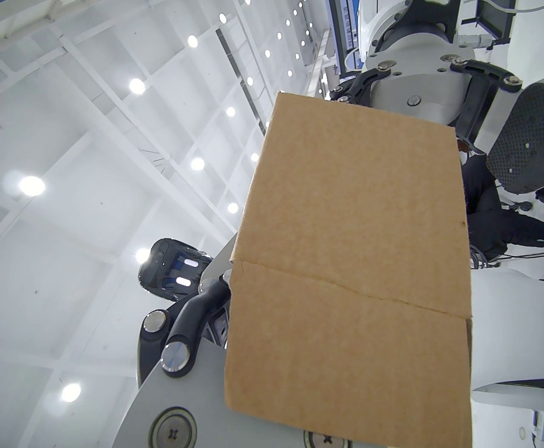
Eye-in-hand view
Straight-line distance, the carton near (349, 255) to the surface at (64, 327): 17.7 ft.
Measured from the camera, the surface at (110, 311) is 13.1 ft away.
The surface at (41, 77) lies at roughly 9.5 ft from the camera.
